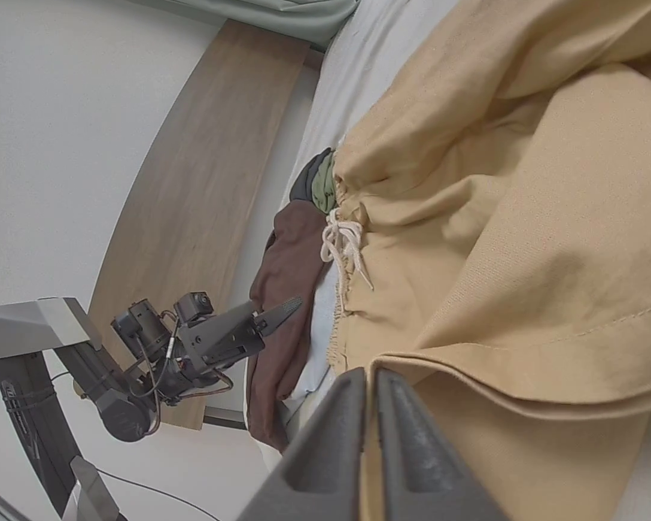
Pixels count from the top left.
Comparing the spot at <282, 74> and the spot at <384, 50>, the more distant object is the spot at <282, 74>.
The distance separating the spot at <384, 50> and the spot at <183, 138> is roughly 0.772 meters.
Depth comparison of the spot at <243, 53> and the spot at <379, 235>: the farther is the spot at <243, 53>.
The straight-line distance between the spot at <379, 235> and the spot at <243, 53> is 1.159 meters.
The distance between the lens and the spot at <263, 12> is 0.951 meters.
When the spot at <131, 457> and the spot at <183, 138> are compared by camera distance, the farther is the spot at <183, 138>.
